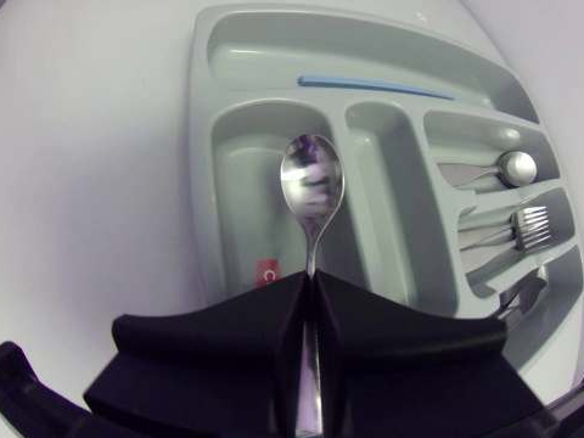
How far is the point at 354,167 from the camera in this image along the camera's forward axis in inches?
4.92

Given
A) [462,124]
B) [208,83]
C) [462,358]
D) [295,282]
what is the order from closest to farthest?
[462,358], [295,282], [208,83], [462,124]

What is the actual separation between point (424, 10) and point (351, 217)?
405 millimetres

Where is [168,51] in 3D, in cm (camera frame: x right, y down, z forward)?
(-9.1, -11.7, 15.7)

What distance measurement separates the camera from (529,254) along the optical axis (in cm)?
18.2

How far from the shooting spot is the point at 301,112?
0.133 metres

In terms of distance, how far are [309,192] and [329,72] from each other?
0.428 ft

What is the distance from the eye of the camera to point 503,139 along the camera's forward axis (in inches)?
8.17

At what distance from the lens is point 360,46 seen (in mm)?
185

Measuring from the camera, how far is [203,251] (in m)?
0.106

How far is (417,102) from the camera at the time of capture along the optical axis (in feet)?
0.475

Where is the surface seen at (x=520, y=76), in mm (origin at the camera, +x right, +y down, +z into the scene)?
(458, -287, 359)

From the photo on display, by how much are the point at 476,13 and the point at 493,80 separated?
385 millimetres

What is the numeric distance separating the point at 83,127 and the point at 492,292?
10.53 inches

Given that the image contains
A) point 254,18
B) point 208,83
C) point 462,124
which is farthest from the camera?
point 462,124

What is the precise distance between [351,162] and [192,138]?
0.073m

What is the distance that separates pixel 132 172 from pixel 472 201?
0.195 meters

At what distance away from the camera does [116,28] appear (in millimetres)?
149

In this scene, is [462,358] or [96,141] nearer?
[462,358]

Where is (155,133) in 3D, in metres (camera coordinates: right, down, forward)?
(-0.081, -0.049, 0.142)

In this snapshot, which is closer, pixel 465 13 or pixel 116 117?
pixel 116 117

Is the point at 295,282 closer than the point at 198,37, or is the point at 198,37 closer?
the point at 295,282

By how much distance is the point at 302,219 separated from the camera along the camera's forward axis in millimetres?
110
